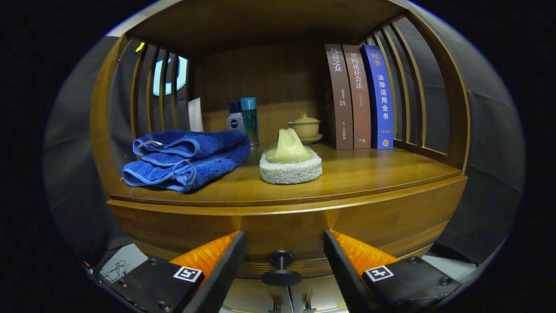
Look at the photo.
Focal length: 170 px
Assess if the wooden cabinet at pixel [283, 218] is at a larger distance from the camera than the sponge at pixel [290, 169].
no
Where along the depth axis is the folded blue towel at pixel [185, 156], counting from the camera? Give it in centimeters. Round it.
Depth: 19 cm.
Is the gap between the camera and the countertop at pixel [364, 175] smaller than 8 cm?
no
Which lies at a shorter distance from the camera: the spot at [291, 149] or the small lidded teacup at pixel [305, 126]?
That would be the spot at [291, 149].
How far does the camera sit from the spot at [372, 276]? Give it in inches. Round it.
Looks like 2 in.
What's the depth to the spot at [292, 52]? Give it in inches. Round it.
It's about 16 in away.
